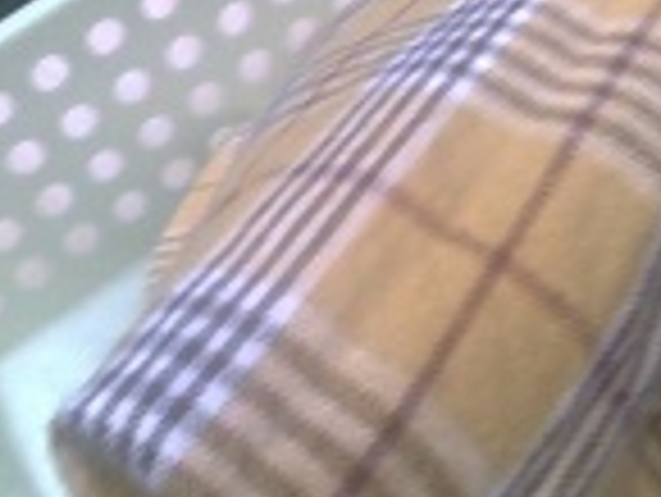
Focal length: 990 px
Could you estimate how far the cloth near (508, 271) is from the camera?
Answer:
~8.0 cm
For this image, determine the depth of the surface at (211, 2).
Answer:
~23.2 cm
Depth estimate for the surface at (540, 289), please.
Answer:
~8.1 cm
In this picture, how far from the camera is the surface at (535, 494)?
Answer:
~8.0 cm
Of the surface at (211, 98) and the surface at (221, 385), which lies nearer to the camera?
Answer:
the surface at (221, 385)
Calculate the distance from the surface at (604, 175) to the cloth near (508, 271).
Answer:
~1.4 cm
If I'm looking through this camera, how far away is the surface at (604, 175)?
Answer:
~8.7 cm
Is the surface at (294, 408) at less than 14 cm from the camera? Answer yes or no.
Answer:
yes
